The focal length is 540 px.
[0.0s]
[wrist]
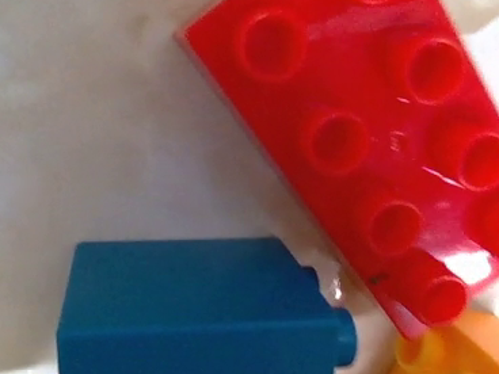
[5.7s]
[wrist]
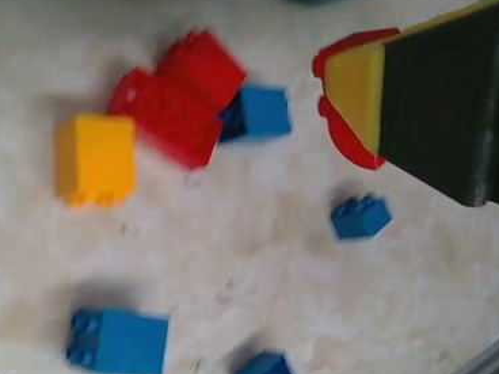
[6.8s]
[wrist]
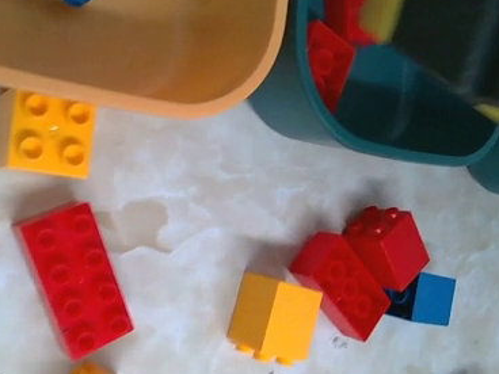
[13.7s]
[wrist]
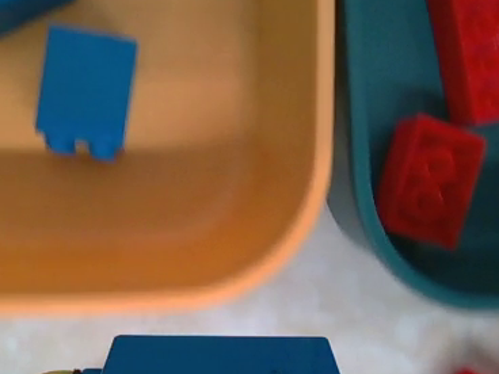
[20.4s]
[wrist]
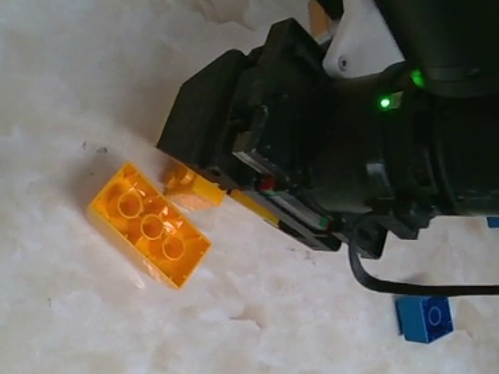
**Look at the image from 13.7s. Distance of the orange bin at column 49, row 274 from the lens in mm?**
About 181 mm.

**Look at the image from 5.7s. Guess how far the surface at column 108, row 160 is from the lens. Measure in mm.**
About 265 mm.

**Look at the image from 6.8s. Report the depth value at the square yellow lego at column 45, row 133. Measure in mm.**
About 197 mm.

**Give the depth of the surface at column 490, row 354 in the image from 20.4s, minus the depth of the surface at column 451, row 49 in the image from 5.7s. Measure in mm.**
303 mm.

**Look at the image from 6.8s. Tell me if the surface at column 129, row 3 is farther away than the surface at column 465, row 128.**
No.

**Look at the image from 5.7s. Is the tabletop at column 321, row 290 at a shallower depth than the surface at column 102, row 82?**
No.

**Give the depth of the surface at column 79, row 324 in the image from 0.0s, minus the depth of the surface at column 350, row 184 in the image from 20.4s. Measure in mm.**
-135 mm.

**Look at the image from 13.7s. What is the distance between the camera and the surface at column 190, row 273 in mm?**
About 184 mm.

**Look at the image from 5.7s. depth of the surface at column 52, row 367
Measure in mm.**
About 260 mm.

